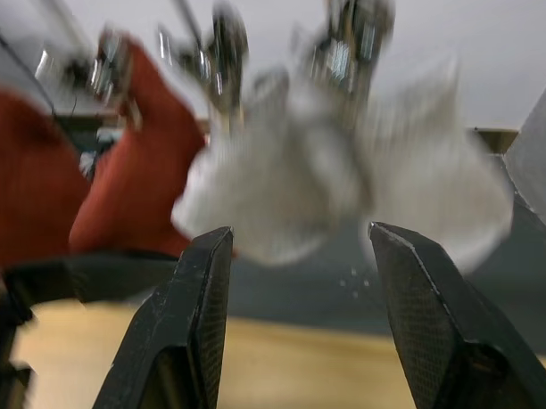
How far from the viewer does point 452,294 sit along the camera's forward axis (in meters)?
0.065

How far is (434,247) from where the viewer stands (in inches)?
3.02

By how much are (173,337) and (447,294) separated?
0.050 meters

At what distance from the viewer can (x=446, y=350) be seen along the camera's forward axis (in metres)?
0.062

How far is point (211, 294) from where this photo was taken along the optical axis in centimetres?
7.1

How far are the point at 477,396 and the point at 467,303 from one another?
16 mm

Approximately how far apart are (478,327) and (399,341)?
0.099 ft

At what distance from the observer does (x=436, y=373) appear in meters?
0.065

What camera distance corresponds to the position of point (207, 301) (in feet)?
0.223

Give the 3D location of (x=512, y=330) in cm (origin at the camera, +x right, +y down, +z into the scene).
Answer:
(4.2, 2.2, 6.0)

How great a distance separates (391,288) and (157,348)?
61 mm

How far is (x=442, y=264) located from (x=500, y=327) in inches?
0.60

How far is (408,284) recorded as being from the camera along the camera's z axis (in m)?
0.078

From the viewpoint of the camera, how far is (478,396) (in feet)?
0.201

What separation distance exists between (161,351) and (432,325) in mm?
50

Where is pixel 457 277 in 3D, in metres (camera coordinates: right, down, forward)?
(0.036, 0.014, 0.068)

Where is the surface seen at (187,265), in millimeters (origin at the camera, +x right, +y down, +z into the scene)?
(-18, 13, 74)

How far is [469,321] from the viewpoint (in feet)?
0.199
